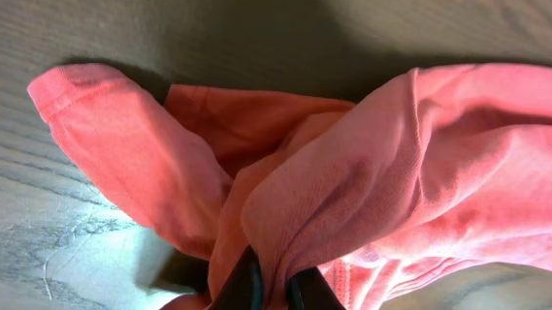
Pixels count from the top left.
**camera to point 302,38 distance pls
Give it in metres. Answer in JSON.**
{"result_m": 0.18}

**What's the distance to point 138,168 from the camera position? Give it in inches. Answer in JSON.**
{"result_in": 6}

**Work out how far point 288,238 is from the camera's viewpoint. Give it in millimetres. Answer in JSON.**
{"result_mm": 93}

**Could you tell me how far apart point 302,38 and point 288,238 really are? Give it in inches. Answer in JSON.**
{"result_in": 5}

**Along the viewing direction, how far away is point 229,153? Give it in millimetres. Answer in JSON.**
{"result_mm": 187}

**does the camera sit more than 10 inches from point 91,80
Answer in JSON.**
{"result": false}

